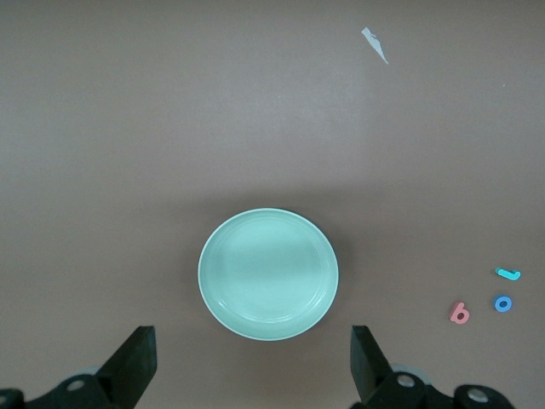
The real-world distance between the surface at (136, 224) and the surface at (252, 94) is approximately 25 cm.
In camera coordinates, the surface at (324, 37) has a depth of 43 cm.
The distance from the camera to the surface at (117, 86) is 45 cm.
The depth of the surface at (186, 267) is 49 cm.
Measured in 3D, the distance from the surface at (324, 37) to the surface at (186, 267) is 37 cm.
